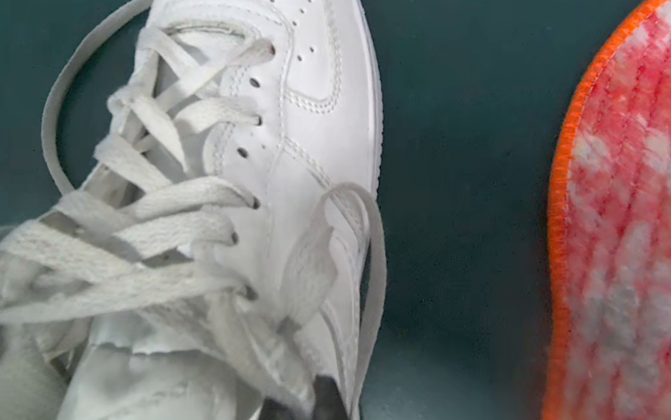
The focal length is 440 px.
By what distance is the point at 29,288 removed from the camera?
0.313 feet

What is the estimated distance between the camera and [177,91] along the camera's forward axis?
0.126 meters

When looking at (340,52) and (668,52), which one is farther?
(668,52)

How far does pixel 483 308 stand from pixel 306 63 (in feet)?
0.388

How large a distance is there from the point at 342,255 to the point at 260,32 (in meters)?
0.074

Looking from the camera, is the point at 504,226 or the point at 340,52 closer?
the point at 340,52

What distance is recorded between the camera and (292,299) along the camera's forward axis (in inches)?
4.10

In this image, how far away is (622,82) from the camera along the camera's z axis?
0.620 feet

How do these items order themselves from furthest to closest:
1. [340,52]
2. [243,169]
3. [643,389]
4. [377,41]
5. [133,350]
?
1. [377,41]
2. [643,389]
3. [340,52]
4. [243,169]
5. [133,350]

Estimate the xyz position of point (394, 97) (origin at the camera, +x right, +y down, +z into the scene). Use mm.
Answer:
(27, -49, 204)

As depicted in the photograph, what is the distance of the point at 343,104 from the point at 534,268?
0.344ft

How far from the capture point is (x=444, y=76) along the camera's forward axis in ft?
0.666

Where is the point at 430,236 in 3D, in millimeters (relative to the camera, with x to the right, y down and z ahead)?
(40, 10, 197)

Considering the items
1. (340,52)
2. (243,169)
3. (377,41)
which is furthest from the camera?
(377,41)

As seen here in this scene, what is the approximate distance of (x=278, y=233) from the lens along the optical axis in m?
0.113

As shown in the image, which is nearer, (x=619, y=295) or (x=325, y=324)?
(x=325, y=324)

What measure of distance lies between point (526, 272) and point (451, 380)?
5.1 cm

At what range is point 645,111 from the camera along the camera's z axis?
186 mm

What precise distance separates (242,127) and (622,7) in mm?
180

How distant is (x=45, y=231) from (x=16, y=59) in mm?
191

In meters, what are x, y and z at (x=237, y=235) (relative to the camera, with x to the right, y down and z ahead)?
(-0.024, 0.005, 0.104)

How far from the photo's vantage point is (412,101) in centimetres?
20.3

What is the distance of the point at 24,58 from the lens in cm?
22.2
